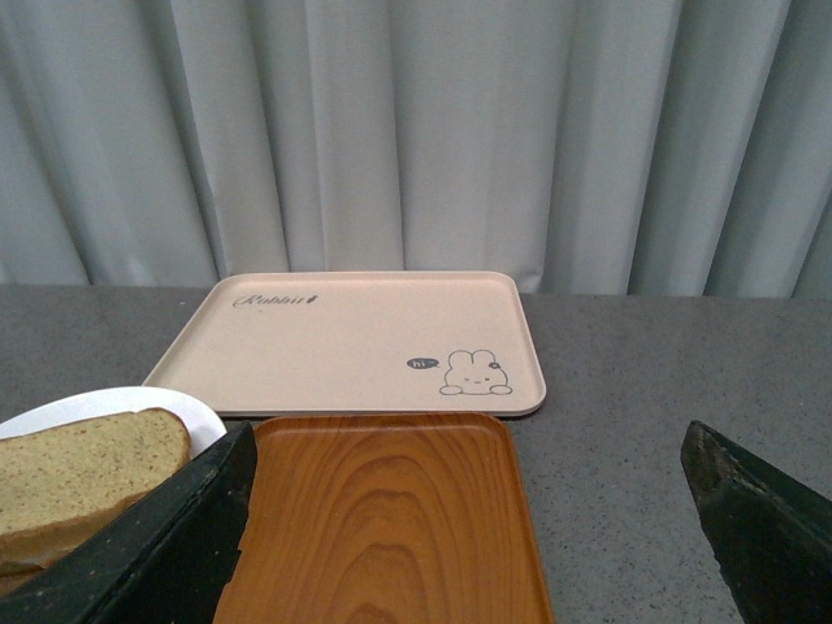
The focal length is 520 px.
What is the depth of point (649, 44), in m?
0.516
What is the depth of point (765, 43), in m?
0.508
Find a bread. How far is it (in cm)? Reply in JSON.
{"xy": [70, 475], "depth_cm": 32.1}
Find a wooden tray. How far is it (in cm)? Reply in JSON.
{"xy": [388, 516], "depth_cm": 36.9}
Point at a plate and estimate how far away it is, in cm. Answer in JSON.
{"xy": [203, 423], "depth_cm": 41.3}
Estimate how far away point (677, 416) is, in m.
0.460
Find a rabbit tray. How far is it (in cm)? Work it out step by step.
Location: (382, 341)
Endpoints: (170, 345), (532, 344)
Size in the image = √((532 − 170)² + (345 − 344)²) = 362 px
True size ≈ 38.1 cm
Depth = focal length × true size / size in the image = 520 × 38.1 / 362 = 54.7 cm
